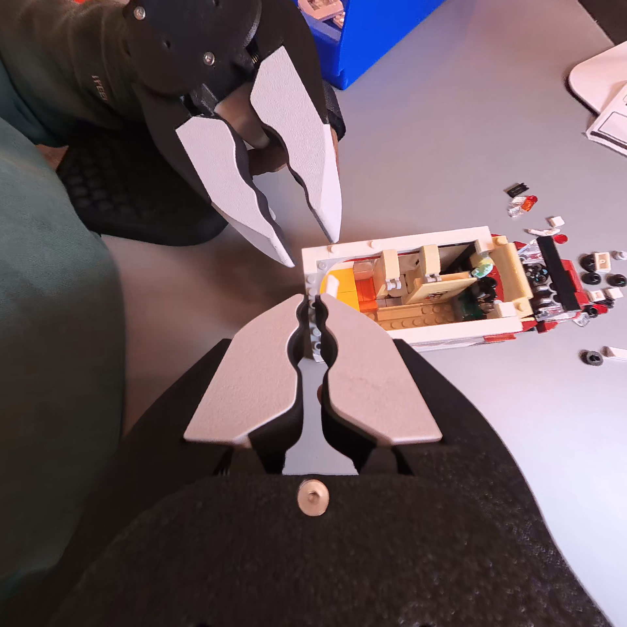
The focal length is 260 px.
At what distance from the camera does point (70, 129) appear? 26.5 centimeters
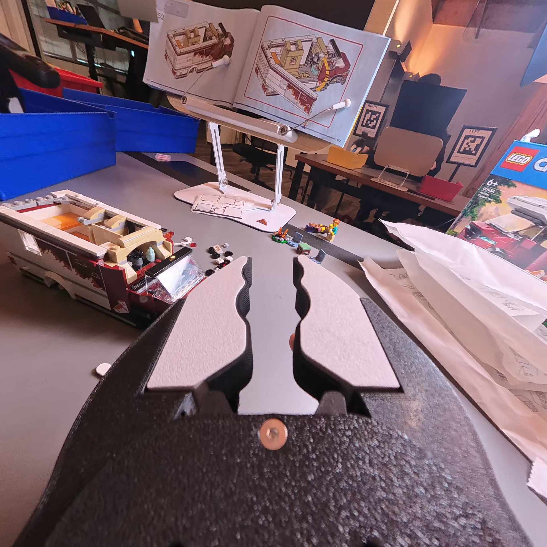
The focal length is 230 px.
At what distance from the camera does point (285, 27) appear? 30.7 centimeters
